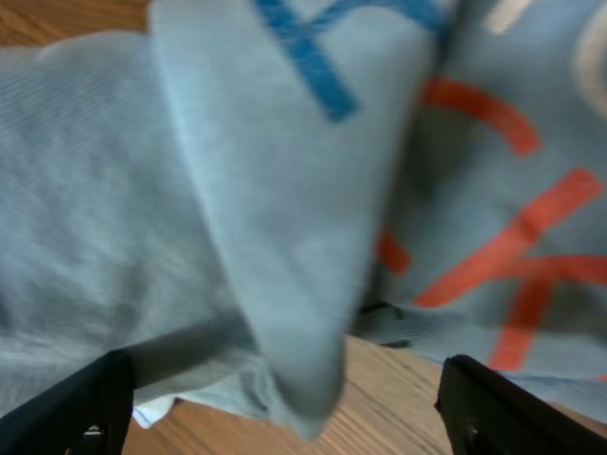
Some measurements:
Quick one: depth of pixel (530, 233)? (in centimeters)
11.5 centimeters

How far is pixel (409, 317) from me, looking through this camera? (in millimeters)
140 millimeters

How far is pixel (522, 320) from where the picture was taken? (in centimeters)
12.1 centimeters

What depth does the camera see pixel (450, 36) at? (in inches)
4.6 inches

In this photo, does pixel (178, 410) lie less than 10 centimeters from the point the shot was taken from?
No

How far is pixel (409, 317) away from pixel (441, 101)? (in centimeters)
7.0 centimeters

